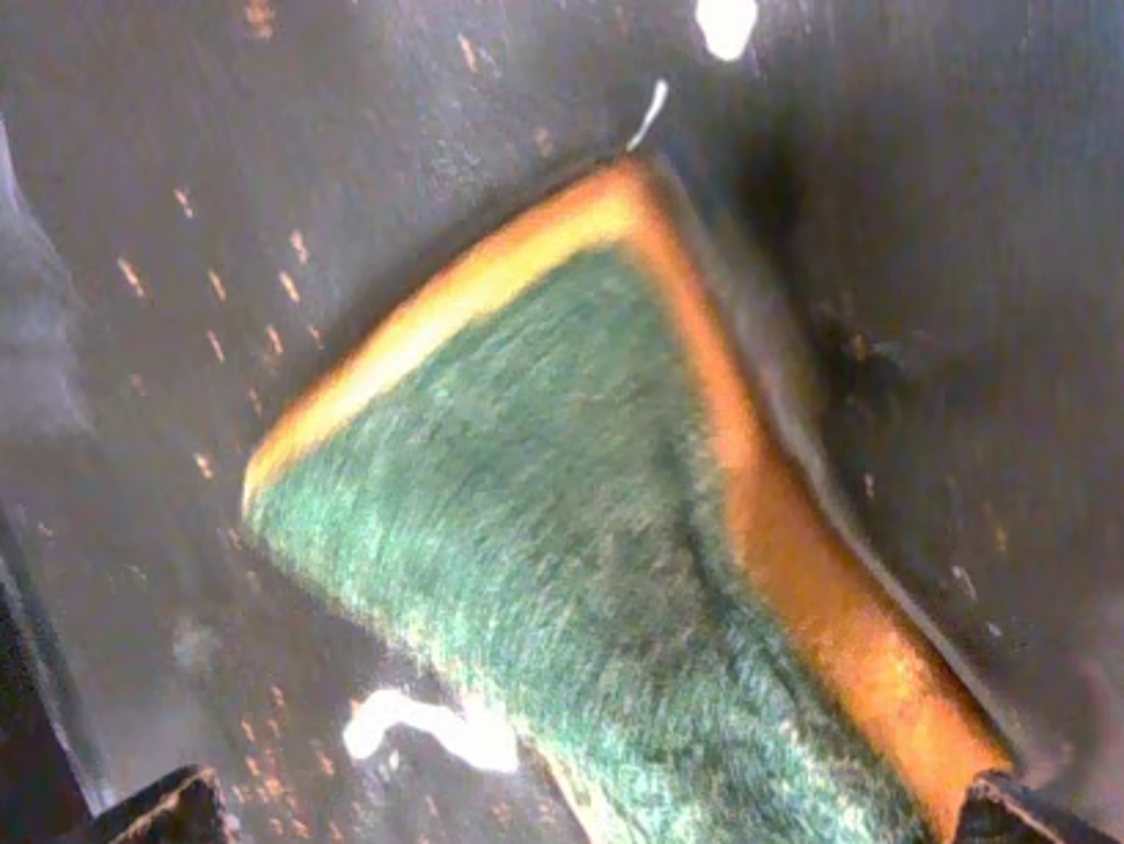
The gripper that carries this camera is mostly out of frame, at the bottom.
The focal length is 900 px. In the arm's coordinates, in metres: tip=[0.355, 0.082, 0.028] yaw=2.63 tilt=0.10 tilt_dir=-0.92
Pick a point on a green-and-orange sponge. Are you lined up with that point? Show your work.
Green-and-orange sponge: pixel (594, 553)
Going straight down, the gripper lands at: (599, 707)
Error right in the image: about 0.000 m
Error up in the image: about 0.019 m
Image right, in the arm's axes = (cos(yaw), sin(yaw)) = (cos(2.63), sin(2.63)) = (-0.872, 0.490)
Image up, in the arm's axes = (-sin(yaw), cos(yaw)) = (-0.490, -0.872)
Move = error right * image right + error up * image up = 0.000 * (-0.872, 0.490) + 0.019 * (-0.490, -0.872) = (-0.009, -0.017) m
Target = tip + move = (0.355, 0.082) + (-0.009, -0.017) = (0.346, 0.065) m
Distance to move = sqrt((-0.009)^2 + (-0.017)^2) = 0.019 m
Lined up (within 0.02 m)? 0.019 < 0.02, so yes
